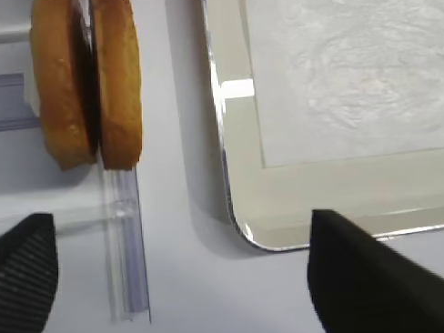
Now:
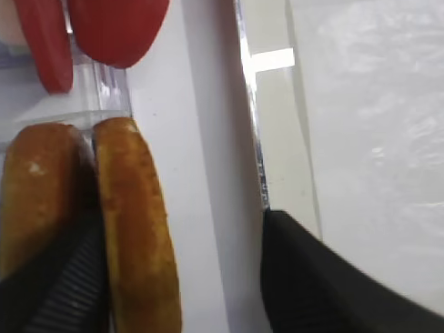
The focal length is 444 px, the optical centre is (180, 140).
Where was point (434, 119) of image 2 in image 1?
[341, 34]
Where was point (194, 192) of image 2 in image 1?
[162, 79]
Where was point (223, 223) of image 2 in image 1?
[183, 103]
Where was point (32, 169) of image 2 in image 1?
out of view
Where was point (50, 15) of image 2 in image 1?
out of view
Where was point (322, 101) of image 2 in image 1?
[258, 16]
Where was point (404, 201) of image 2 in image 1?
[319, 93]
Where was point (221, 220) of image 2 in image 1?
[181, 101]
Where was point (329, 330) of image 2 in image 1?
on the gripper
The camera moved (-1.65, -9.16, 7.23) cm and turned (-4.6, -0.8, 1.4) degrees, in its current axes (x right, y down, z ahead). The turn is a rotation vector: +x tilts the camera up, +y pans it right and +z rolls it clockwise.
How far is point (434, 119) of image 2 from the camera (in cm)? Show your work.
Same point in image 1: (341, 34)
Lens distortion: small
With the camera's turn undone = (341, 34) rotated by (4.6, 0.8, -1.4) degrees = (349, -9)
Parallax in y = -9 - 119 = -128 px
Pixels from centre = -9 - 140 = -149 px
Depth = (focal length * move down - pixels from centre * move ahead) / parallax = (444 * (-9.16) - (-149) * 7.23) / (-128) = (-4067.04 - (-1077.27)) / (-128) = -2989.77 / (-128) = 23.4 cm
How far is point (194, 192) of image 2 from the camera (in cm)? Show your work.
Same point in image 1: (162, 79)
Lens distortion: small
With the camera's turn undone = (162, 79) rotated by (4.6, 0.8, -1.4) degrees = (166, 43)
Parallax in y = 43 - 192 = -149 px
Pixels from centre = 43 - 140 = -97 px
Depth = (focal length * move down - pixels from centre * move ahead) / parallax = (444 * (-9.16) - (-97) * 7.23) / (-149) = (-4067.04 - (-701.31)) / (-149) = -3365.73 / (-149) = 22.6 cm
